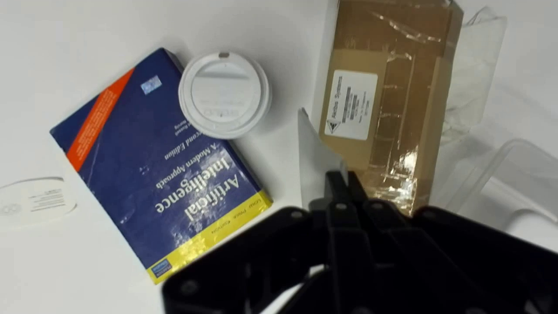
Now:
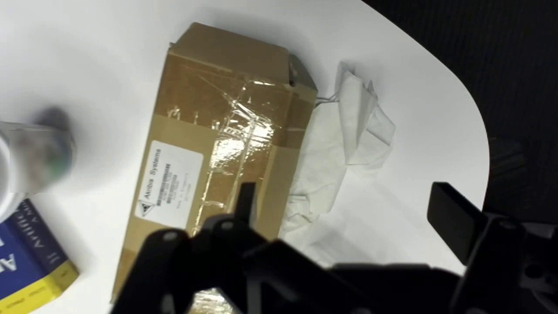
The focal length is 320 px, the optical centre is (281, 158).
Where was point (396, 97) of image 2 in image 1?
[531, 12]
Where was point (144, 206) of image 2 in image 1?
[332, 125]
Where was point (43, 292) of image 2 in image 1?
[259, 204]
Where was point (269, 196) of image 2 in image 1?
[435, 103]
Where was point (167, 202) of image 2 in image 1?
[350, 119]
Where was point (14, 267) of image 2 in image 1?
[237, 185]
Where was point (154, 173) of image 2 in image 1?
[338, 97]
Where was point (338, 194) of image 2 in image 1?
[484, 108]
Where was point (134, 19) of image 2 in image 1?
out of view
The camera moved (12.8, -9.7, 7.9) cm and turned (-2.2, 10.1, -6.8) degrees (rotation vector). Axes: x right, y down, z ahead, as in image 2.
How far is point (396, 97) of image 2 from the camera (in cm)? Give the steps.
Match in image 1: (531, 12)
Lens distortion: small
With the camera's turn undone = (531, 12) rotated by (2.2, -10.1, 6.8) degrees = (467, 39)
Parallax in x = 467 - 396 = 71 px
Pixels from centre = 467 - 281 = 186 px
Depth = (focal length * move right - pixels from centre * move ahead) / parallax = (320 * 12.8 - 186 * 7.9) / 71 = (4096 - 1469.4) / 71 = 2626.6 / 71 = 37.0 cm
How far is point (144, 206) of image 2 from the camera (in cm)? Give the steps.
Match in image 1: (332, 125)
Lens distortion: small
With the camera's turn undone = (332, 125) rotated by (2.2, -10.1, 6.8) degrees = (280, 116)
Parallax in x = 280 - 144 = 136 px
Pixels from centre = 280 - 281 = -1 px
Depth = (focal length * move right - pixels from centre * move ahead) / parallax = (320 * 12.8 - (-1) * 7.9) / 136 = (4096 - (-7.9)) / 136 = 4103.9 / 136 = 30.2 cm
